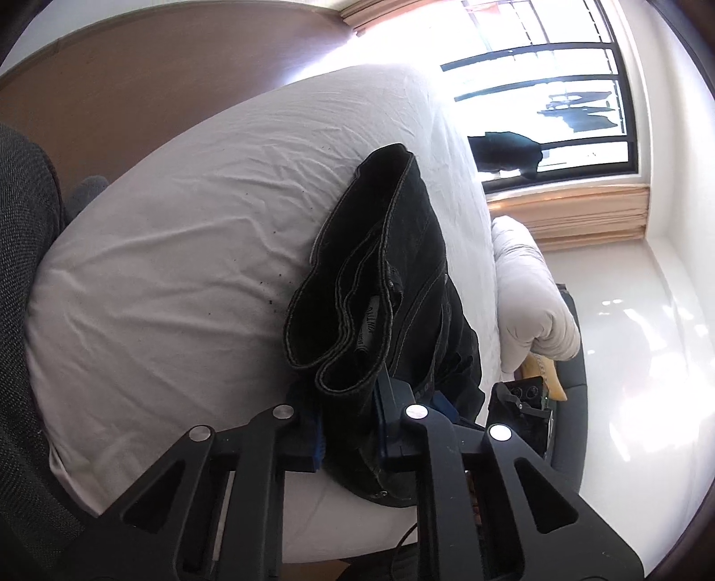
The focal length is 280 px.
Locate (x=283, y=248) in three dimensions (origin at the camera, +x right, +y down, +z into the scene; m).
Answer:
(-0.040, -0.025, 0.156)

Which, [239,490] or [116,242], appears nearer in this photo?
[239,490]

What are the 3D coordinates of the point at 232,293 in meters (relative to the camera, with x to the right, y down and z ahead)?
(-0.059, 0.001, 0.127)

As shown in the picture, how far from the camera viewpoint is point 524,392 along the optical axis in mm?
284

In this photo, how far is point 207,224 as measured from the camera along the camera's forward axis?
118mm

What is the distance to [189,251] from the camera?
0.11m

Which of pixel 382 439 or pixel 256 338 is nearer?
pixel 382 439

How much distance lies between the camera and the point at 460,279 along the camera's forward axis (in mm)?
557

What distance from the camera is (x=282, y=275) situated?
15.3 cm

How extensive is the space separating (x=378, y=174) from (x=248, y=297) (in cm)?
14.1

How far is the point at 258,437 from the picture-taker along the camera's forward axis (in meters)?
0.07

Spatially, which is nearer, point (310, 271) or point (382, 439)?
point (382, 439)

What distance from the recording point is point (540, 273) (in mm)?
1277

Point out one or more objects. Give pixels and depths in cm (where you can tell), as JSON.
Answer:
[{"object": "white bed", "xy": [179, 268]}, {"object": "dark sofa", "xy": [572, 376], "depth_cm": 155.0}, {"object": "rolled white duvet", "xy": [532, 304], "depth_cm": 113.1}, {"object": "window", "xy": [559, 112]}]

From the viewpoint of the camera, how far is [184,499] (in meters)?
0.04

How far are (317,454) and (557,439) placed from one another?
6.935 feet

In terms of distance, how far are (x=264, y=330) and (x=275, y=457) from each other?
0.08 meters
